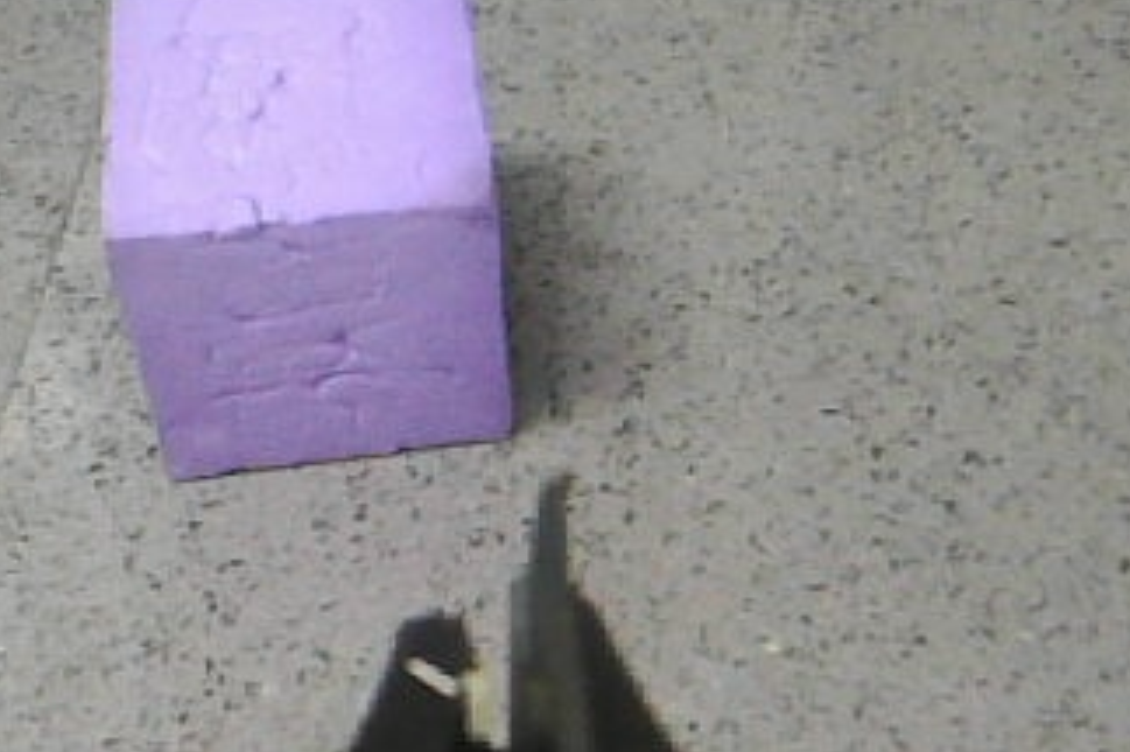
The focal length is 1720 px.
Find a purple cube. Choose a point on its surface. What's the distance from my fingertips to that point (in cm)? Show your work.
Where the fingertips would meet: pixel (515, 743), depth ~ 11.7 cm
Purple cube: pixel (299, 204), depth ~ 25.2 cm
Forward = object depth - fingertip depth = 25.2 - 11.7 = 13.5 cm
Right of the fingertips ~ -2.8 cm
Down from the fingertips ~ -4.2 cm
Straight-line distance = sqrt(forward**2 + right**2 + down**2) = sqrt(13.5**2 + (-2.8)**2 + (-4.2)**2) = 14.4 cm
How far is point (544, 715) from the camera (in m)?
0.096
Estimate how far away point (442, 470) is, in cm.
29.0
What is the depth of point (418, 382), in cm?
28.0
